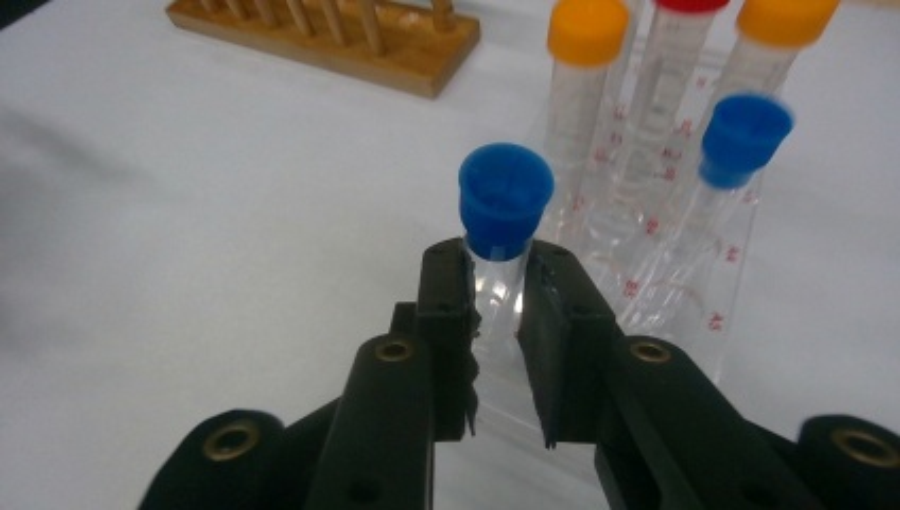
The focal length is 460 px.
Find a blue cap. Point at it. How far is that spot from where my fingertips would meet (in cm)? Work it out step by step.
Where the fingertips would meet: pixel (485, 281), depth ~ 11.2 cm
Blue cap: pixel (752, 122), depth ~ 10.3 cm
Ahead = object depth - fingertip depth = 10.3 - 11.2 = -0.9 cm
Right of the fingertips ~ 6.0 cm
Down from the fingertips ~ -3.6 cm
Straight-line distance = sqrt(ahead**2 + right**2 + down**2) = sqrt((-0.9)**2 + 6.0**2 + (-3.6)**2) = 7.1 cm
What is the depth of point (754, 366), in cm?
18.9
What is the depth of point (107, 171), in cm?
28.8
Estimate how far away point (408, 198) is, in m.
0.25
